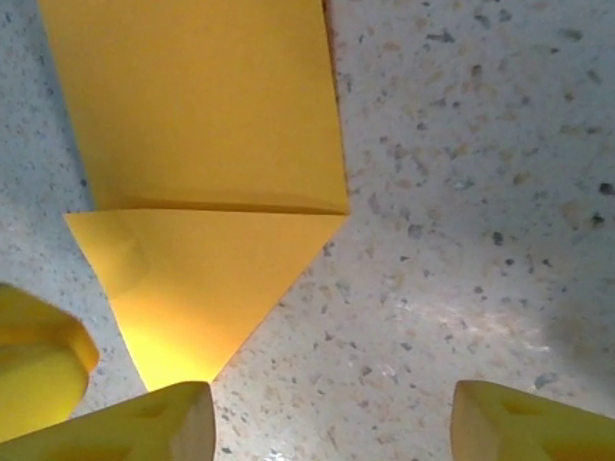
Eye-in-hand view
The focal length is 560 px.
Of the surface at (116,231) and the surface at (413,354), the camera is farther from the surface at (116,231).
Of the surface at (60,19) and the surface at (449,272), the more distant from the viewpoint is the surface at (60,19).
The depth of the surface at (407,150) is 10.9 cm.
Along the camera's viewing axis, the surface at (432,204) is 10.9 cm out.
